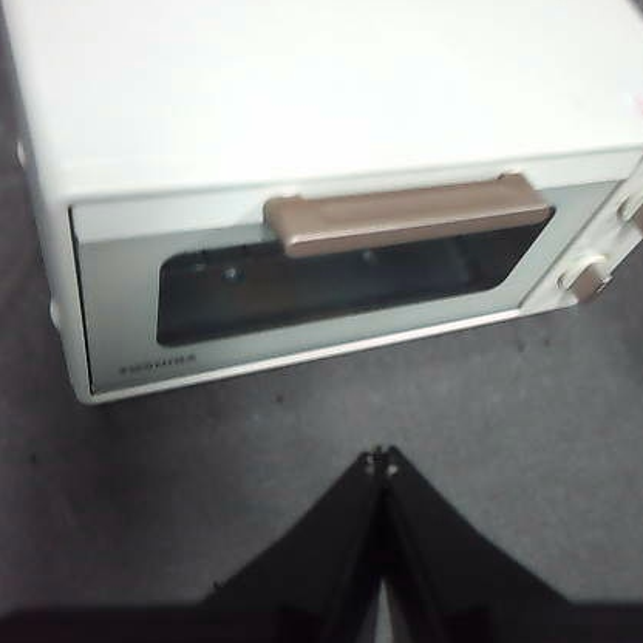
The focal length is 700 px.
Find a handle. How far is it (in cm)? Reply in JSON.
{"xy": [388, 218], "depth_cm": 30.3}
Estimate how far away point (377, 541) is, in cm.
11.1
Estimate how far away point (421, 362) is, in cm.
50.8
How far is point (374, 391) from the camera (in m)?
0.484
